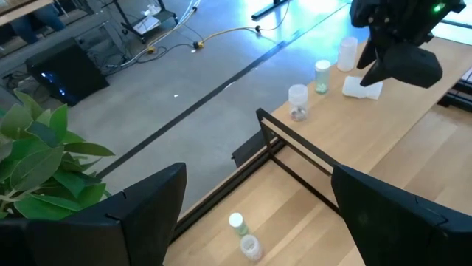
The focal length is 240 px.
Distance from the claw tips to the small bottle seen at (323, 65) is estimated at 371 mm.
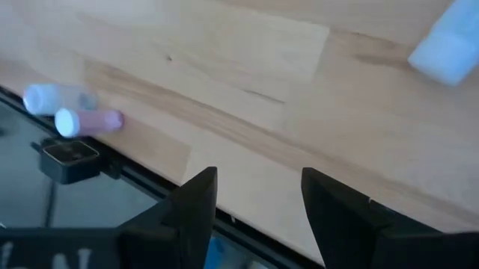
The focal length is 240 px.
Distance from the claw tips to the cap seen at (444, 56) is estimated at 134 mm.
